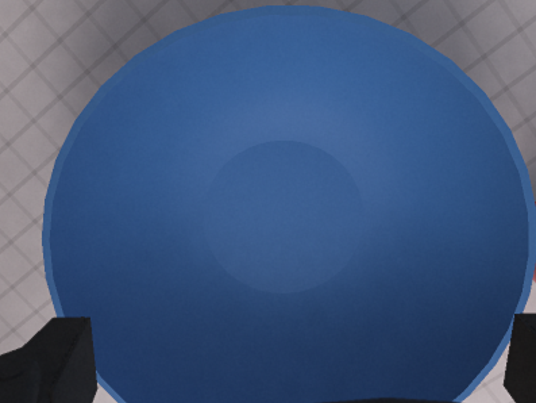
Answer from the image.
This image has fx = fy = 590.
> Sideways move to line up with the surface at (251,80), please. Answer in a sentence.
The sideways correction needed to align the end effector with the surface at (251,80) is 0.2 inches left.
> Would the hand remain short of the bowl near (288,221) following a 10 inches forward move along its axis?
no
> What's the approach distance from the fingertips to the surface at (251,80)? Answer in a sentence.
In the gripper's forward direction, the gap from the tips to the surface at (251,80) measures 6.2 inches.
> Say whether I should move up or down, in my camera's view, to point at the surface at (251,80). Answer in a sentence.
In the camera picture, the vertical way to aim at the surface at (251,80) is up.
